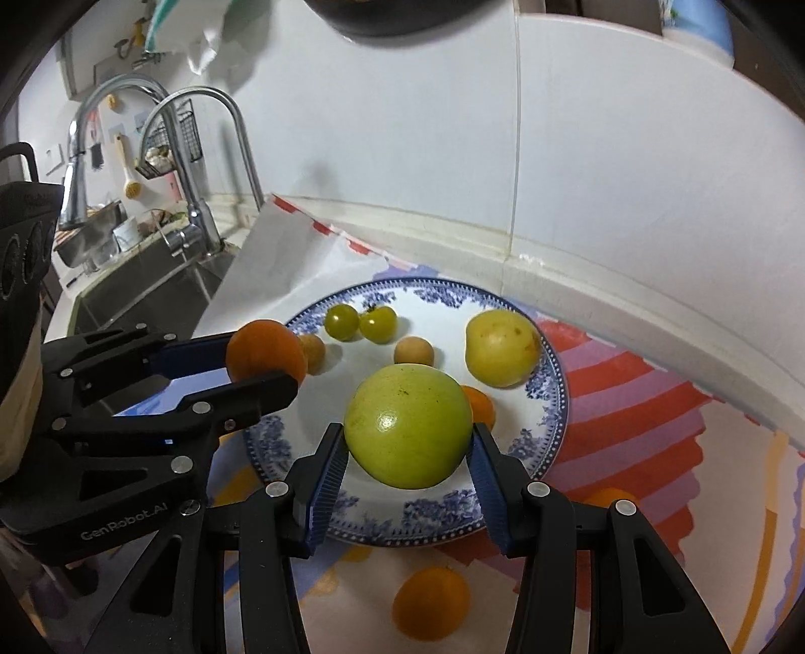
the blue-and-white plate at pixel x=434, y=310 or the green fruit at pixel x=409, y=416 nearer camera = green fruit
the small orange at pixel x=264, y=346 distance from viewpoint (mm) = 132
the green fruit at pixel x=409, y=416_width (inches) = 2
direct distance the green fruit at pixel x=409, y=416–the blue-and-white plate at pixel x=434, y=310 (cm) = 17
